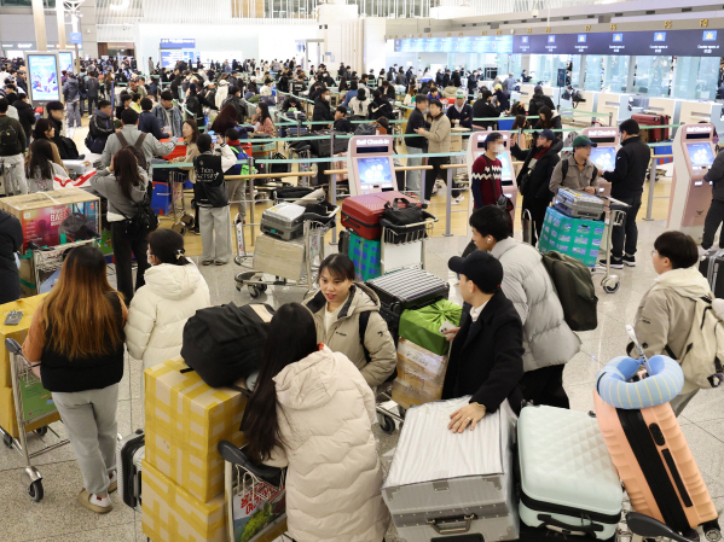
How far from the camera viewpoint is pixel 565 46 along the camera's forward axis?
17.6 metres

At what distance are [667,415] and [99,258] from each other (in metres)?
2.44

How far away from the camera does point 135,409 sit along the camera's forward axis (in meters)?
4.49

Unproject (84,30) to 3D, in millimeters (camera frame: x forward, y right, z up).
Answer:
(44816, -18549, 16048)

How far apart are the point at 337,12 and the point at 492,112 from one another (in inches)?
865

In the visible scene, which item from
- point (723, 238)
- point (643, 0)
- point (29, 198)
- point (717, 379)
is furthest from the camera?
point (643, 0)

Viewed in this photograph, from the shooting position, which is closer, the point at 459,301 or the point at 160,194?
the point at 459,301

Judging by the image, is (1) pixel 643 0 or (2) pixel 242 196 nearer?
(2) pixel 242 196

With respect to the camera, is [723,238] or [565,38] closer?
[723,238]

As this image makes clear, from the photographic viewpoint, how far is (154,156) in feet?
27.4

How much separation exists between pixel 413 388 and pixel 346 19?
30.8 meters

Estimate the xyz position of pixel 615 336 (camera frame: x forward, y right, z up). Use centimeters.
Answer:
(576, 215, -55)

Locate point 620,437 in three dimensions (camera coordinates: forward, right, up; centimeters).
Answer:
(235, 89, -58)

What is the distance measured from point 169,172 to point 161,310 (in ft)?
19.7

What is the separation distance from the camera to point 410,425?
8.87 ft

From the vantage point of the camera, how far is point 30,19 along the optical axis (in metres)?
45.5

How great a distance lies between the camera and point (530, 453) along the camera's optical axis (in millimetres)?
2473

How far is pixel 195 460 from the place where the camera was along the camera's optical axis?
2.69 m

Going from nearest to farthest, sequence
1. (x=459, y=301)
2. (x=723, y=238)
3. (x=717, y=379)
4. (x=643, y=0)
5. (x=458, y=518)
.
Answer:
(x=458, y=518)
(x=717, y=379)
(x=459, y=301)
(x=723, y=238)
(x=643, y=0)

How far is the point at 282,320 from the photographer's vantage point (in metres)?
2.44

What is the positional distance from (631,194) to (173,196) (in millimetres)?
5779

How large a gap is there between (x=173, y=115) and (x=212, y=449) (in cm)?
1212

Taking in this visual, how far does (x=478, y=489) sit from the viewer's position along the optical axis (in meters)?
2.31
